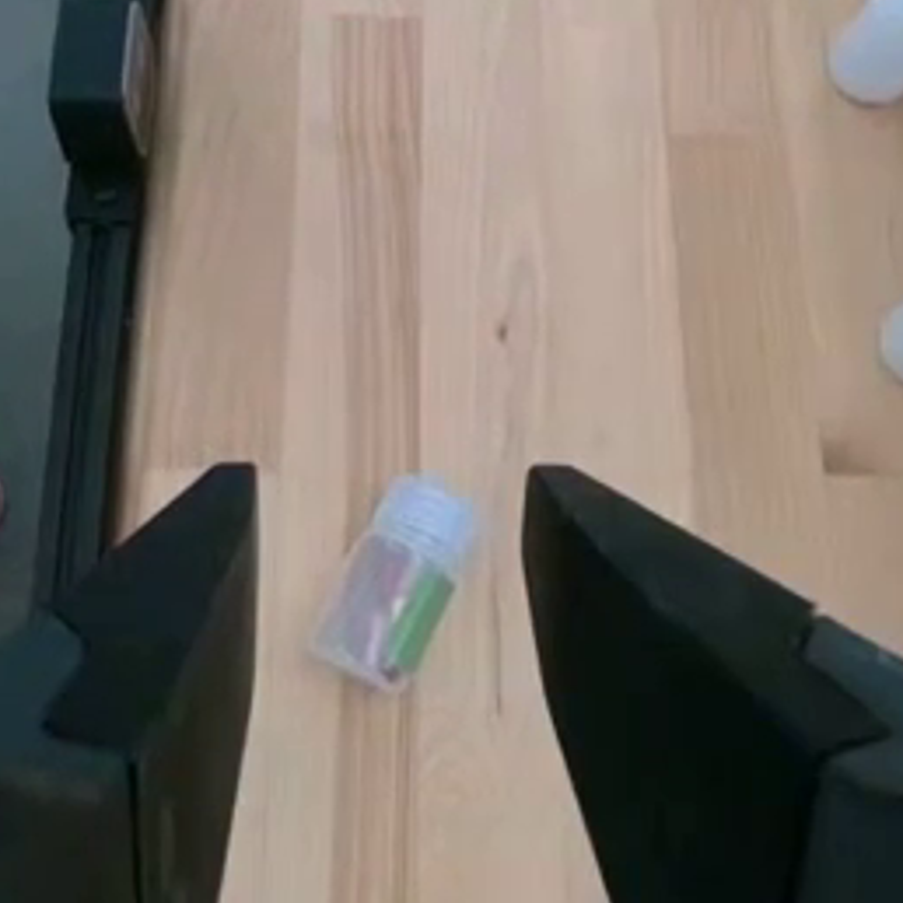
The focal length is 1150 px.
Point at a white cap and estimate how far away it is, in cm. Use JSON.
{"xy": [425, 519], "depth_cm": 35.0}
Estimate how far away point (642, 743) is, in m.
0.082
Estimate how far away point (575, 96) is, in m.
0.436
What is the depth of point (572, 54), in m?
0.442
